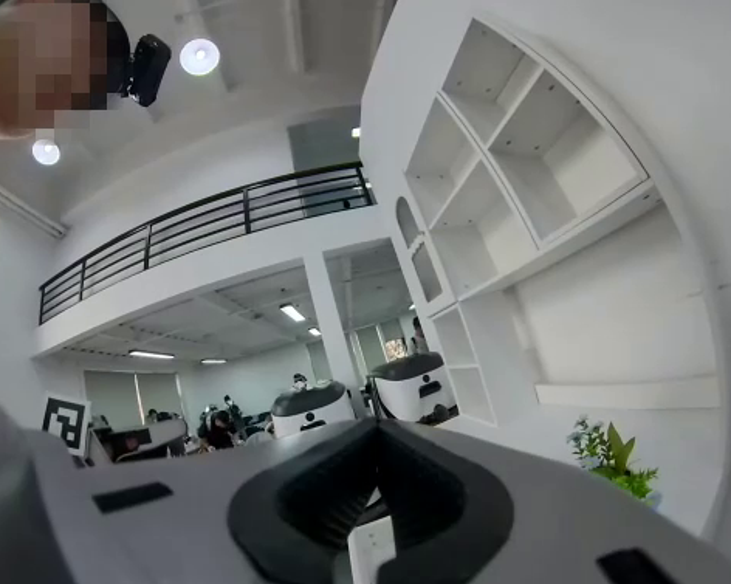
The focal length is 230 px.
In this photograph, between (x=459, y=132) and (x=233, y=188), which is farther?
(x=233, y=188)

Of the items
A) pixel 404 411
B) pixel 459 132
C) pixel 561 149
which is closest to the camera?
pixel 561 149

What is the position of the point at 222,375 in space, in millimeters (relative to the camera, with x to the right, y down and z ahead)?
(-3185, 1796, 4559)

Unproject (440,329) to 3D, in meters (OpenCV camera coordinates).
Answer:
(0.356, 0.175, 1.062)

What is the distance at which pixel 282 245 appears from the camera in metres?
2.418

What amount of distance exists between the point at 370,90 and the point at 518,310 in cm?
227.0

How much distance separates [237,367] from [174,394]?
1861mm

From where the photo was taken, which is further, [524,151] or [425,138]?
[425,138]

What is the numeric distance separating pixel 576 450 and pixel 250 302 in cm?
406.1

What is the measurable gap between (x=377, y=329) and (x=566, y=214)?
14.275 ft

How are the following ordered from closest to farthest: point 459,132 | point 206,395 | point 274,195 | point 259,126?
point 459,132
point 274,195
point 259,126
point 206,395

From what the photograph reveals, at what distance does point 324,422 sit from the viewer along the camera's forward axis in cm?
128.1

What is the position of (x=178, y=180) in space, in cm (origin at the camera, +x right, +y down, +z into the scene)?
(-289.4, -175.6, 295.3)

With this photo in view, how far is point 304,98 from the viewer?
3.072 meters

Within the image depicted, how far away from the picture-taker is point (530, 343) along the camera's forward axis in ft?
2.833

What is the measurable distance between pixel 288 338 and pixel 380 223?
3148mm

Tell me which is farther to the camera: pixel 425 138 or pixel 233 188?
pixel 233 188

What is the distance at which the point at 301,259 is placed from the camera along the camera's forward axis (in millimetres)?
2435

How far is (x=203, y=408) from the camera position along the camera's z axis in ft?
14.335

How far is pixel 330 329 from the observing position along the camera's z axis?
87.08 inches

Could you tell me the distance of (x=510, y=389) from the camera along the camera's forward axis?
2.466 ft

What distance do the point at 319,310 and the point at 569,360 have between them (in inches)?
78.53

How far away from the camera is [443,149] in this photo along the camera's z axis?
89.6cm
